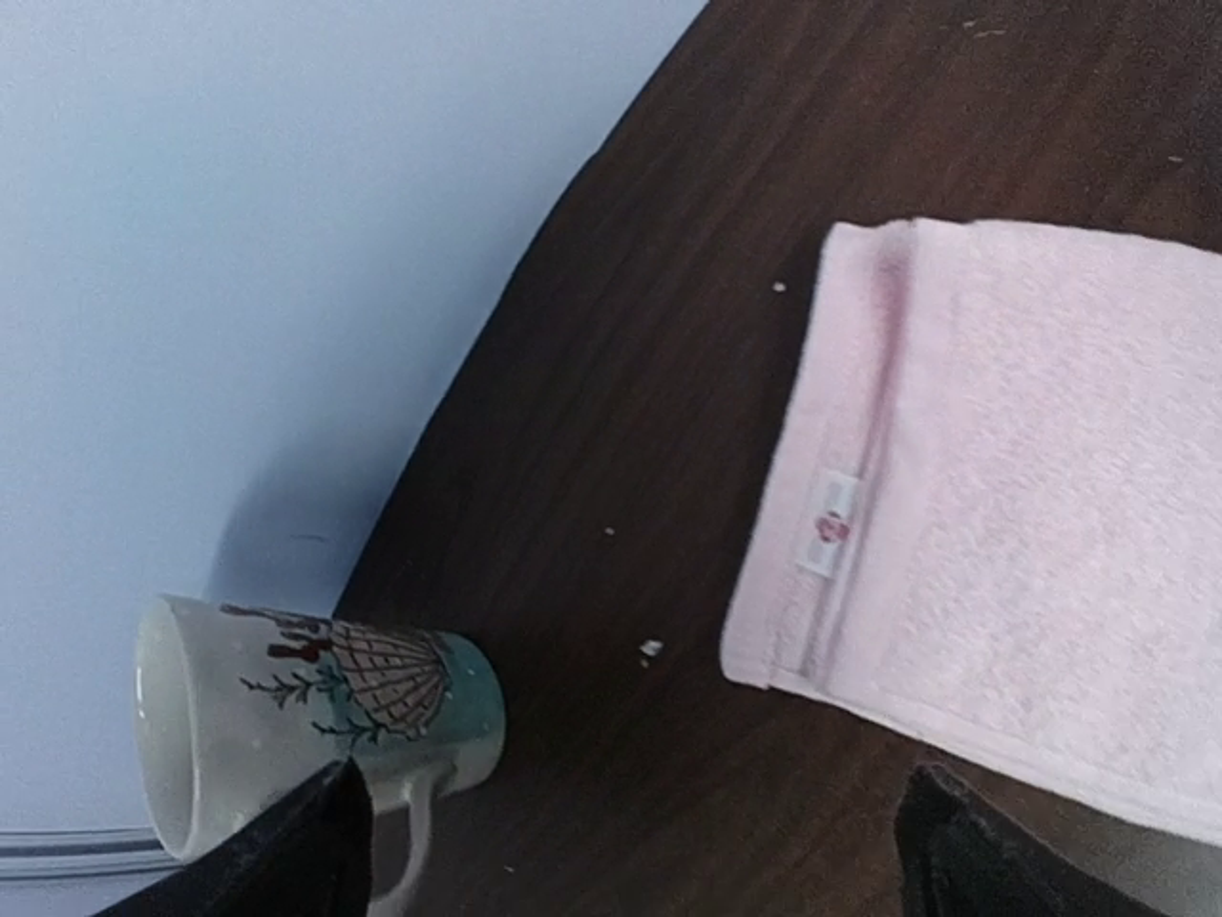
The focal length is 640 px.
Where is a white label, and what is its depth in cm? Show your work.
Pixel: (829, 524)
Endpoints: (814, 571), (844, 475)
Size in the image = sqrt((844 - 814)**2 + (571 - 475)**2) = 101 px
True size ~ 3.0 cm
Depth = focal length * true size / size in the image = 640 * 3.0 / 101 = 19.0 cm
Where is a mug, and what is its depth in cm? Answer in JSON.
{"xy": [252, 696], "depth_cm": 16.6}
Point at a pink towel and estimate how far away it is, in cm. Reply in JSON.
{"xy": [982, 572], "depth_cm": 15.3}
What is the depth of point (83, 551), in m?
0.23
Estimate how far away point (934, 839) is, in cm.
7.8
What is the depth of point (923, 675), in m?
0.16
